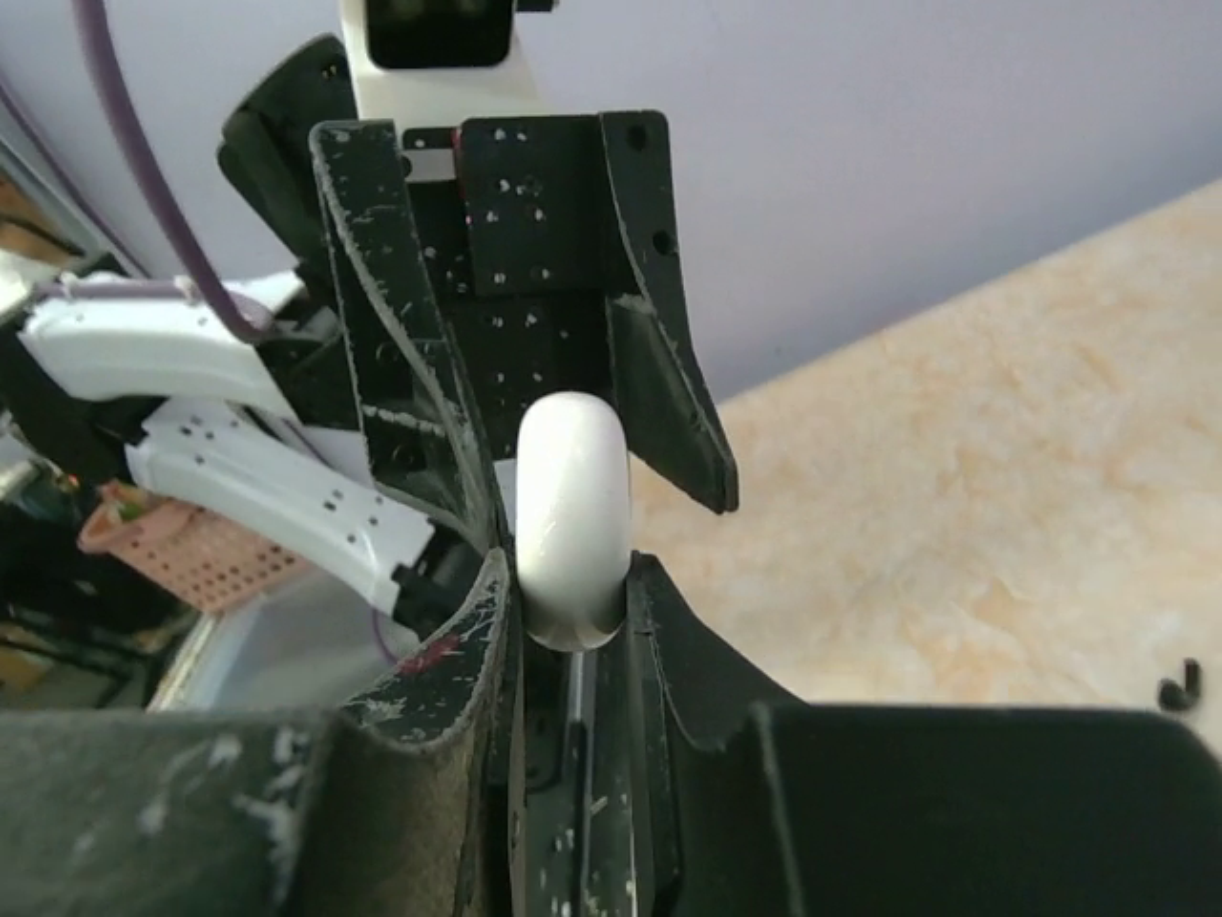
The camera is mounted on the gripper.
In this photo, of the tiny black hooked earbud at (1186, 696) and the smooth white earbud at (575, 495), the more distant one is the tiny black hooked earbud.
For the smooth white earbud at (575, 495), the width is 1.9 centimetres.
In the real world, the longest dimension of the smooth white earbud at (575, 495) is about 4.5 centimetres.
